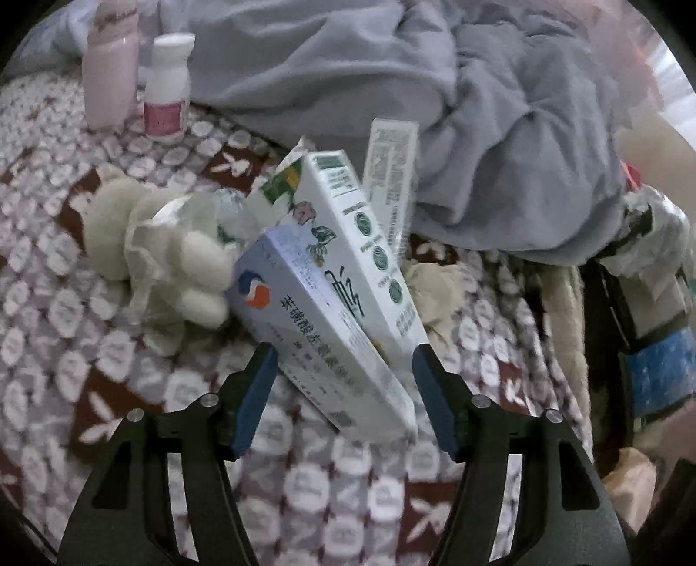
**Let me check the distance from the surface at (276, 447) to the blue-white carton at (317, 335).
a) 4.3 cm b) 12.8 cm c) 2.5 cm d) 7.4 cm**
d) 7.4 cm

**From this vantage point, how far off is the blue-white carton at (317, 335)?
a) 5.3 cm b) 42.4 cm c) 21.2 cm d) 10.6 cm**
d) 10.6 cm

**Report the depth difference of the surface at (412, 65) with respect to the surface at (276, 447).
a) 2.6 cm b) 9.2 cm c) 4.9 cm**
a) 2.6 cm

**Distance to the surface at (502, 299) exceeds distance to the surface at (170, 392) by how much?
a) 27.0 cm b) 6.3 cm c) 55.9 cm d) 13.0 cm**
d) 13.0 cm

